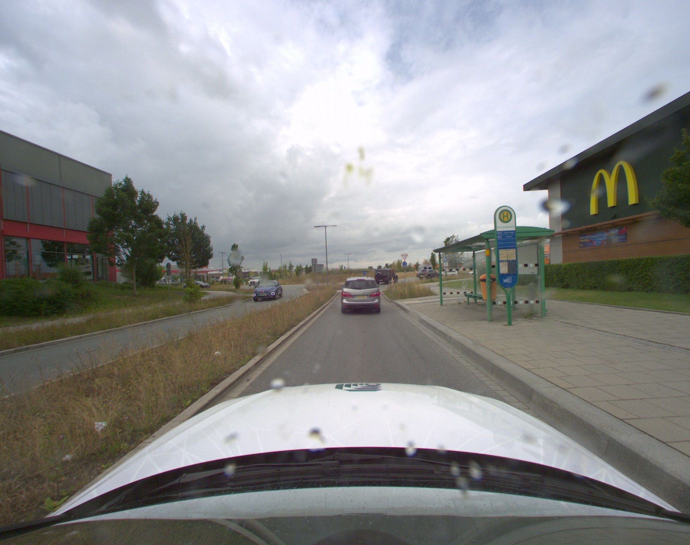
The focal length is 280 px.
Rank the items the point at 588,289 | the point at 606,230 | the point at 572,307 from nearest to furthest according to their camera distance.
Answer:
the point at 572,307, the point at 588,289, the point at 606,230

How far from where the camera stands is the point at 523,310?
8.22 metres

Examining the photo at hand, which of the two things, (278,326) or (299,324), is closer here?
(278,326)

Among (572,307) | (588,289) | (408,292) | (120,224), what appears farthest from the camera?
(120,224)

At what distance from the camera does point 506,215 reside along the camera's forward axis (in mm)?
6865

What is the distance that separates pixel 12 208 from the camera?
20697 millimetres

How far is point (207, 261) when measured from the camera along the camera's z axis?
101 feet

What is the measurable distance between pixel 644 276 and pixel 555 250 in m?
15.5

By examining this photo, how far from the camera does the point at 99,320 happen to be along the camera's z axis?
38.2 ft

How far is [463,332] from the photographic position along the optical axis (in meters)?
6.48

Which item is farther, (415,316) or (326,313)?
(326,313)

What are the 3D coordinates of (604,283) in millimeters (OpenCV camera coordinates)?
(12058, 518, 12540)

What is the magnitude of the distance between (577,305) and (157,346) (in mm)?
11864

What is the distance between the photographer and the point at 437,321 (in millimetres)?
8063

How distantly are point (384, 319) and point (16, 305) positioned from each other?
17333mm

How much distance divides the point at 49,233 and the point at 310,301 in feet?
80.2

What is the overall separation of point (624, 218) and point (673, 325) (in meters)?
16.1

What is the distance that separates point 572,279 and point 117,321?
21.6m

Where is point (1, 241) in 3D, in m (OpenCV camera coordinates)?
(-23.49, -2.07, 20.09)

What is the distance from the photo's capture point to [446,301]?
1298cm

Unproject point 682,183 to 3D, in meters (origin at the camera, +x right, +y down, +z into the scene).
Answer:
(11.09, -2.87, 8.84)

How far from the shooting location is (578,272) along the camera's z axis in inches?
554
